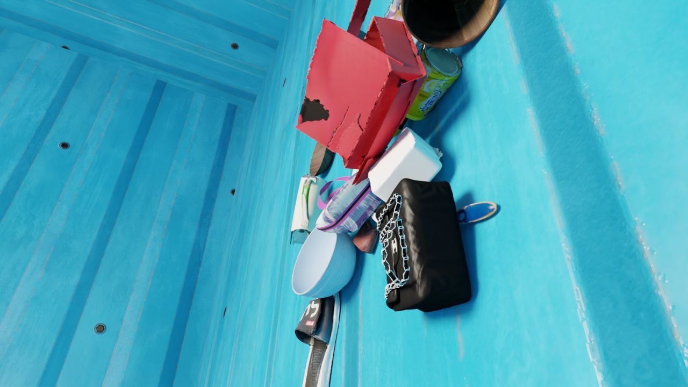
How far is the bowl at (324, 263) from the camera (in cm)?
91.0
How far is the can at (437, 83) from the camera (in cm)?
75.6
